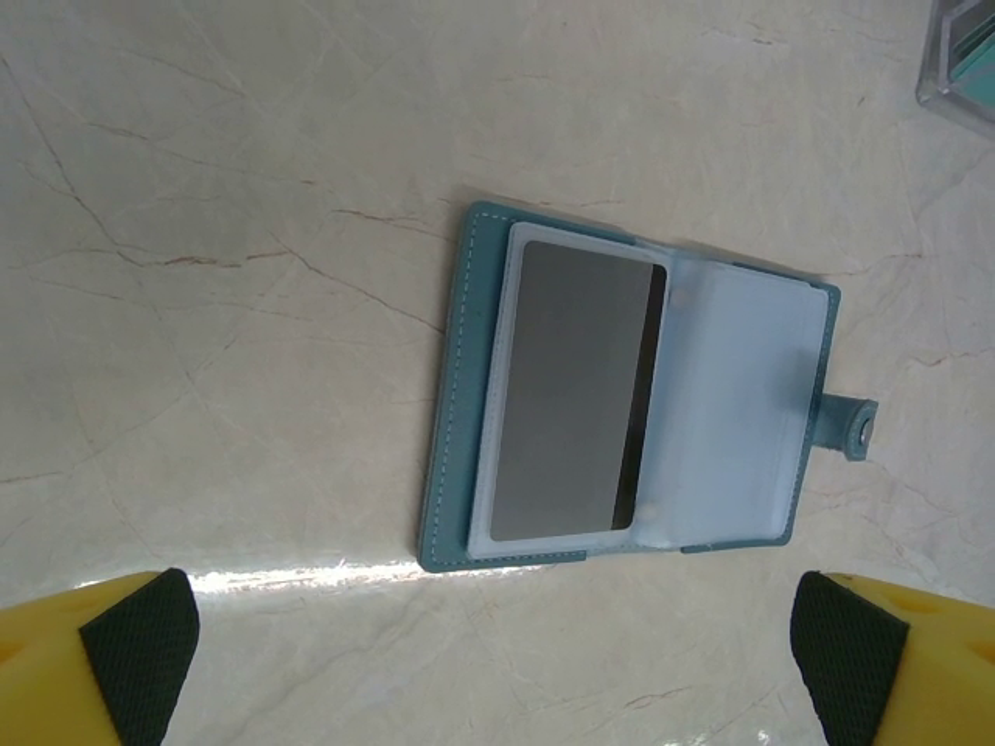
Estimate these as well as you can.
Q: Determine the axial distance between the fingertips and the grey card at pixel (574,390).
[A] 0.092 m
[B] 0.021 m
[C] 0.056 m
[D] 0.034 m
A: [A]
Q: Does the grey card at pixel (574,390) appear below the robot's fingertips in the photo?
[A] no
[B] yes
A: [A]
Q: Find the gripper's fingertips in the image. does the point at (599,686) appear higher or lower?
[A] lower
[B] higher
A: [A]
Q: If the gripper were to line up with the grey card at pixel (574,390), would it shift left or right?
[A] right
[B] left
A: [A]
